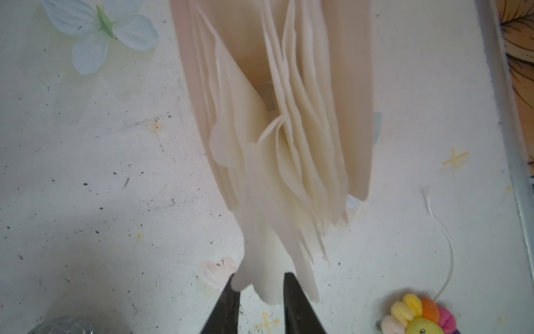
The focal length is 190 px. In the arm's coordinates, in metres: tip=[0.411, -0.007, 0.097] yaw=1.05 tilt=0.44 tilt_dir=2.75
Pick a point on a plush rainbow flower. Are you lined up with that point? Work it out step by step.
Plush rainbow flower: at (418, 317)
Spot straight below the gripper: (259, 284)
Gap right in the image ≈ 0.137 m
Gap up in the image ≈ -0.070 m
Image right, in the arm's axes = (cos(yaw), sin(yaw)) = (cos(1.05), sin(1.05)) = (0.498, 0.867)
Image up, in the arm's axes = (-sin(yaw), cos(yaw)) = (-0.867, 0.498)
Move = gap right · image right + gap up · image up = 0.137 · (0.498, 0.867) + (-0.070) · (-0.867, 0.498) = (0.129, 0.084) m
New position = tip + move = (0.411, -0.007) + (0.129, 0.084) = (0.540, 0.077) m
Distance to move = √(0.129² + 0.084²) = 0.154 m
Lined up (within 0.02 m)? 0.154 ≥ 0.02, so no
